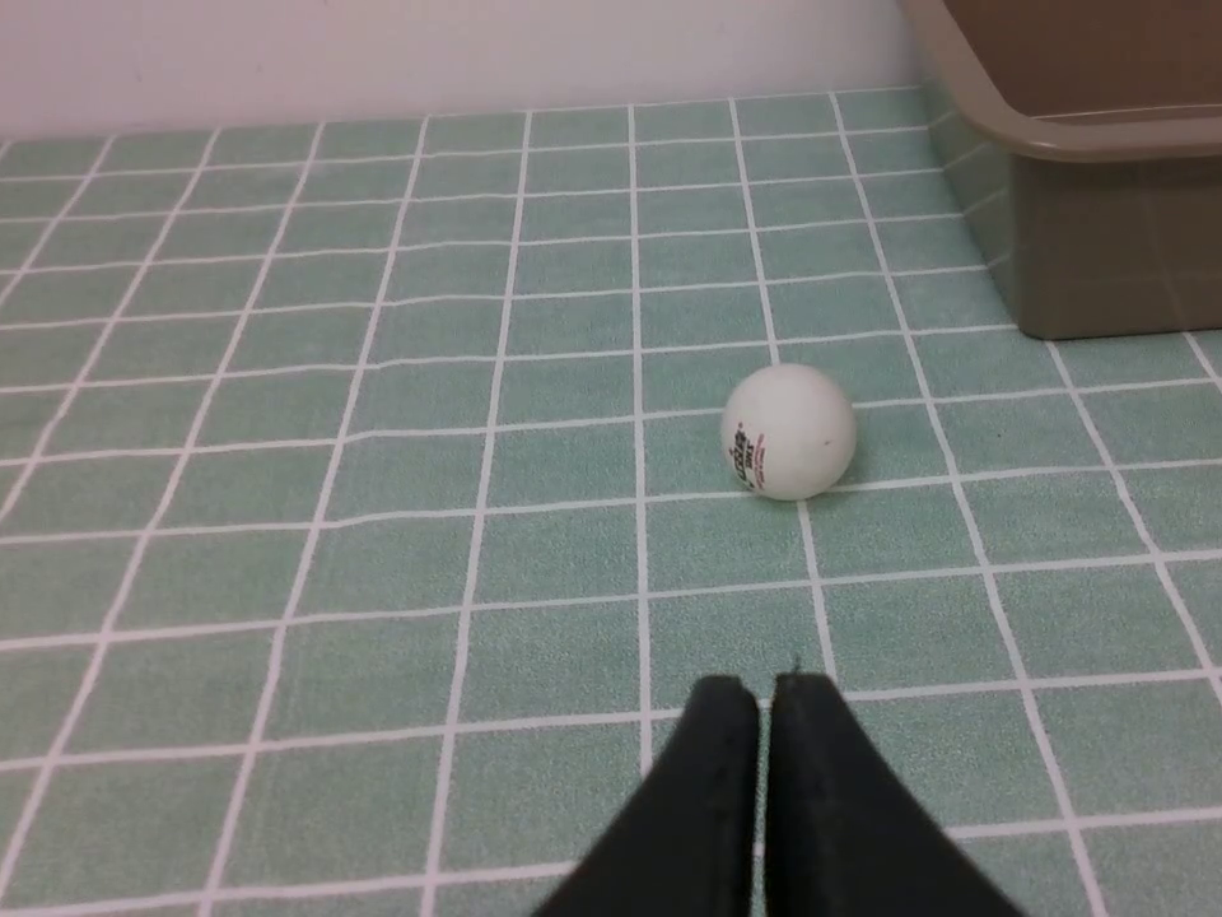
the ball at x=787, y=415 physical width: 0.038 metres.
depth reading for the ball at x=787, y=415: 0.315 metres.
